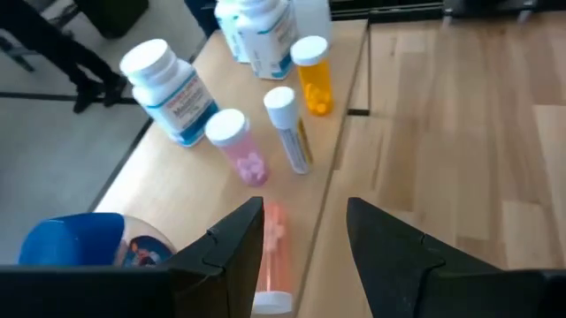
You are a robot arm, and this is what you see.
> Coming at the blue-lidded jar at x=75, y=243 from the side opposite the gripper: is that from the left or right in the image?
left
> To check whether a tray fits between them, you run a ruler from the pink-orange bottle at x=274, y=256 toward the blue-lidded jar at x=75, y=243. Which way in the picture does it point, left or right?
left
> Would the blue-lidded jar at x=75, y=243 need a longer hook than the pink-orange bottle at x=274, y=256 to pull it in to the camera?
no
